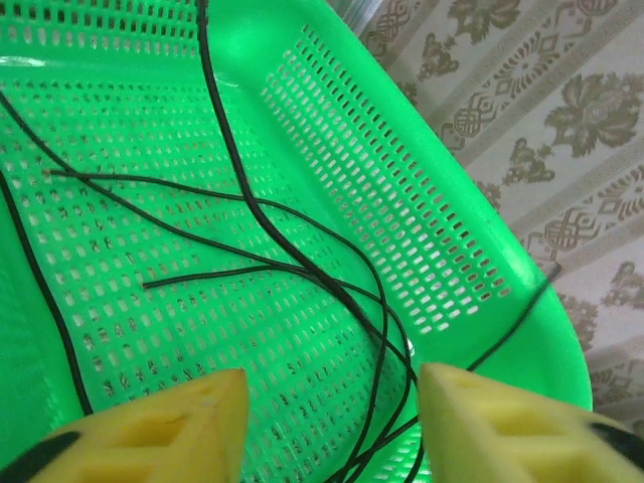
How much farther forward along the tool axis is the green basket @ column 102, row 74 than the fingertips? 0.218 m
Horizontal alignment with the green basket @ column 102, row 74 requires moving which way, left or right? left
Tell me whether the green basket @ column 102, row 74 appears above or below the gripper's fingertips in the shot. above
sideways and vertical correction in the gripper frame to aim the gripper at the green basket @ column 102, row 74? 0.155 m to the left; 0.059 m up
